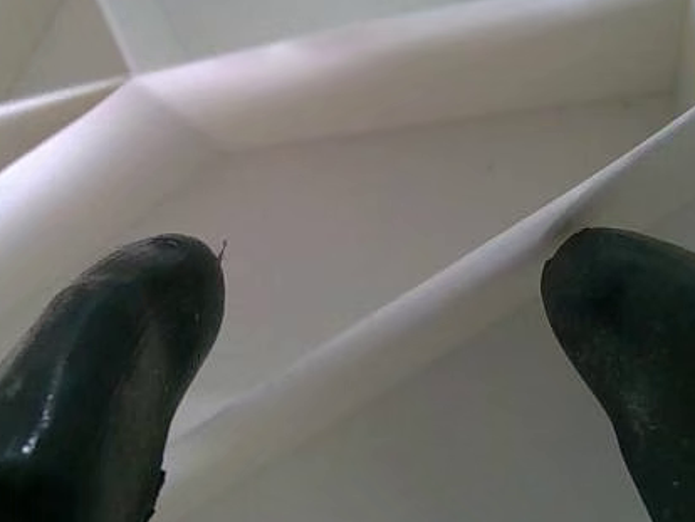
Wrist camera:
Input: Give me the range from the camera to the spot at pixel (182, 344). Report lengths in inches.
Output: about 3.4 inches
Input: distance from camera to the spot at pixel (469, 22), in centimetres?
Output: about 10.7 centimetres
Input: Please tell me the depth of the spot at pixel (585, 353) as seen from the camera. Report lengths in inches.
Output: about 3.6 inches
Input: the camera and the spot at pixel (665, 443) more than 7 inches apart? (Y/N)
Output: N
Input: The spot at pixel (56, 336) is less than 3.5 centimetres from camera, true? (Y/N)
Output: N
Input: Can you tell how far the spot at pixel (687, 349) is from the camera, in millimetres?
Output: about 71 millimetres
